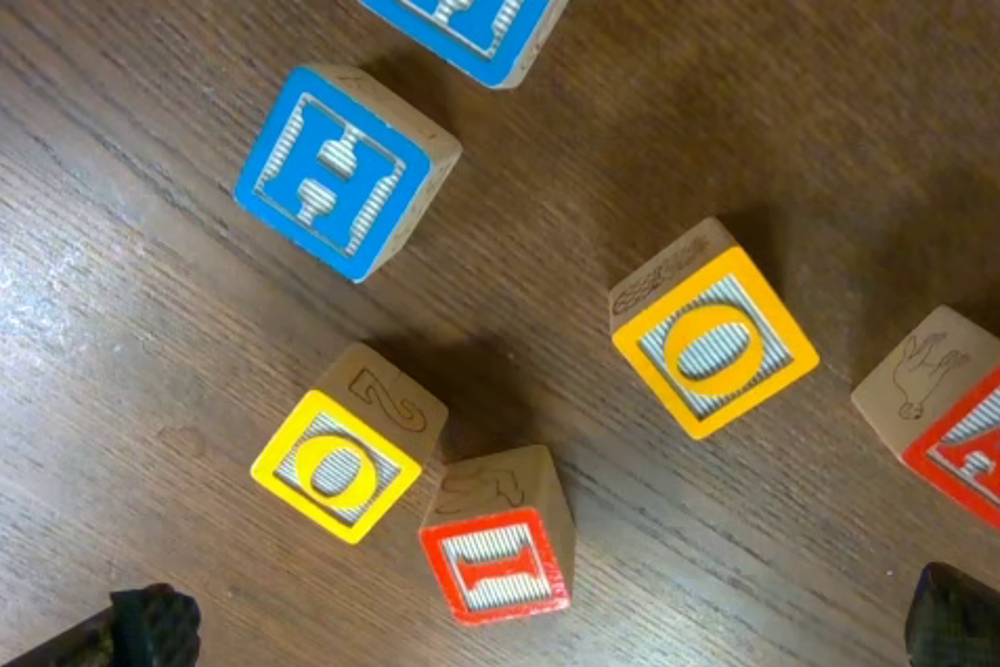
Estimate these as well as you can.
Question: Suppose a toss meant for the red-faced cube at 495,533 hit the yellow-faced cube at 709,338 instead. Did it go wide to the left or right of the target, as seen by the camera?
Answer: right

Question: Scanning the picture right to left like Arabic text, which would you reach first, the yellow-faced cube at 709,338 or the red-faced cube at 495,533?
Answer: the yellow-faced cube

